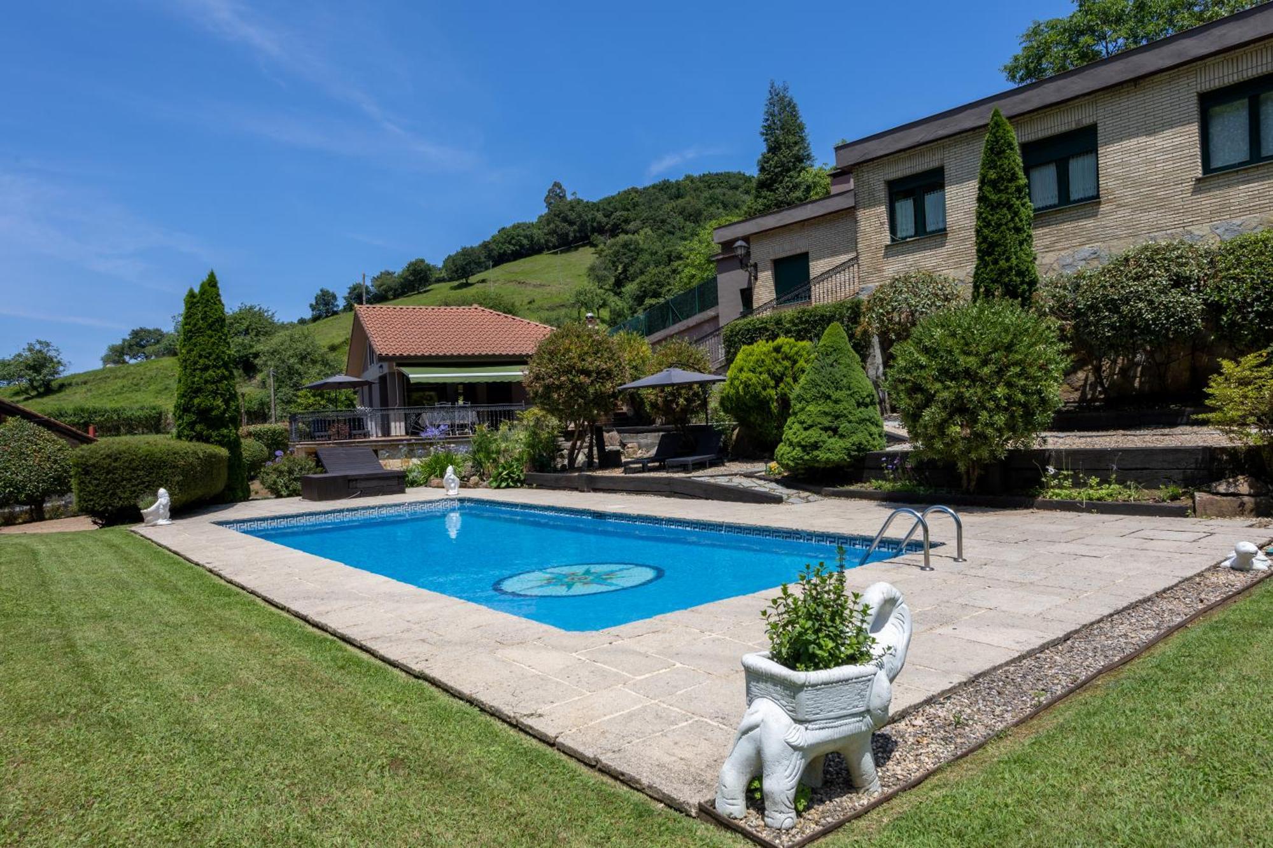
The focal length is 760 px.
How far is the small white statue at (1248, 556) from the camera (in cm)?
610.9
